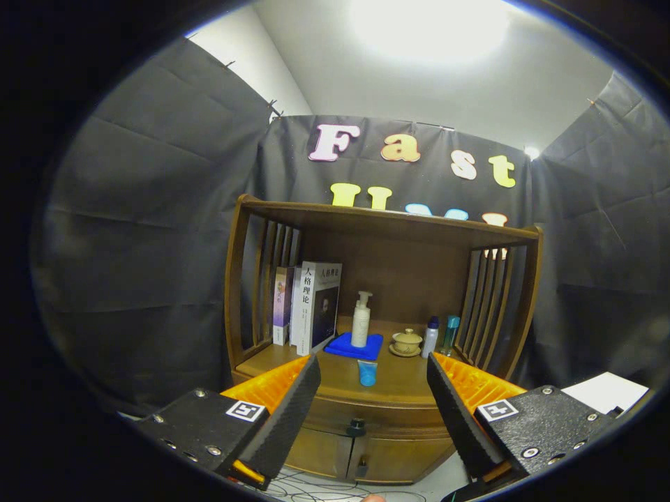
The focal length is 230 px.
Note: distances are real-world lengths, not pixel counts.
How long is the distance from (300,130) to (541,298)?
1837 millimetres

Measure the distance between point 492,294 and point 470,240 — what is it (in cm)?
15.6

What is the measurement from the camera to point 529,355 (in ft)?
2.39

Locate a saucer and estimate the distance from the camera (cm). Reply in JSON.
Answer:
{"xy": [400, 354], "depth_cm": 52.2}

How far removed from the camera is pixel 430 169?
1179 millimetres

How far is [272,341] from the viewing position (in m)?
0.56

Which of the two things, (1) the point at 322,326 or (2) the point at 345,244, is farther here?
(2) the point at 345,244

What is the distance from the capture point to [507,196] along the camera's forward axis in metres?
1.08

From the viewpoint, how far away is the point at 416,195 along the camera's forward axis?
1.17 meters

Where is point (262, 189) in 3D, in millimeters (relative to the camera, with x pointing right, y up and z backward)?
(-425, 400, -1234)

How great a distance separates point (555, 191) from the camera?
79.0 cm

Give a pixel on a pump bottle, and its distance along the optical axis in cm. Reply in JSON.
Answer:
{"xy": [360, 321], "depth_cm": 57.1}

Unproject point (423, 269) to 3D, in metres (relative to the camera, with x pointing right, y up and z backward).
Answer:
(0.267, -0.064, -0.652)

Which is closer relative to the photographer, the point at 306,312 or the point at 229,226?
the point at 306,312

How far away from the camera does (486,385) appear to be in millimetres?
76

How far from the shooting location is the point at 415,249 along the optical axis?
0.66 m

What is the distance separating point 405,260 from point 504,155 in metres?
1.32

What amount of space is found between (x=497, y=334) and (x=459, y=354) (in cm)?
20.7

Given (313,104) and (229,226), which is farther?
(313,104)
